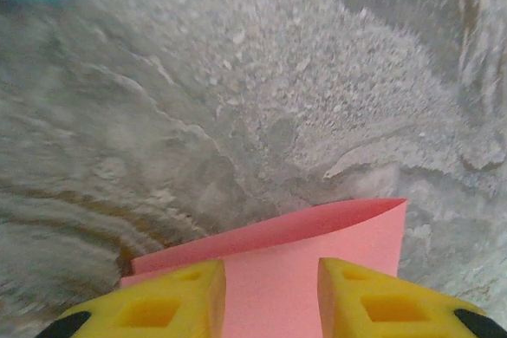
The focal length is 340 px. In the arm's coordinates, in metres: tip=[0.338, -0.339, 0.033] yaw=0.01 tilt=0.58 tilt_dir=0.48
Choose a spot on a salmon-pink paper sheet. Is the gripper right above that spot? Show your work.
Salmon-pink paper sheet: at (271, 256)
Going straight down, the gripper lands at: (241, 250)
Error right in the picture ≈ 0.011 m
Error up in the picture ≈ -0.006 m
Picture right, in the arm's axes = (cos(yaw), sin(yaw)) = (cos(0.01), sin(0.01)) = (1.000, 0.010)
Picture up, in the arm's axes = (-sin(yaw), cos(yaw)) = (-0.010, 1.000)
Move = error right × picture right + error up × picture up = 0.011 × (1.000, 0.010) + (-0.006) × (-0.010, 1.000) = (0.011, -0.006) m
Goal = tip + move = (0.338, -0.339) + (0.011, -0.006) = (0.349, -0.345) m
Length of the move = √(0.011² + (-0.006)²) = 0.013 m
Lined up (within 0.02 m)? 0.013 < 0.02, so yes
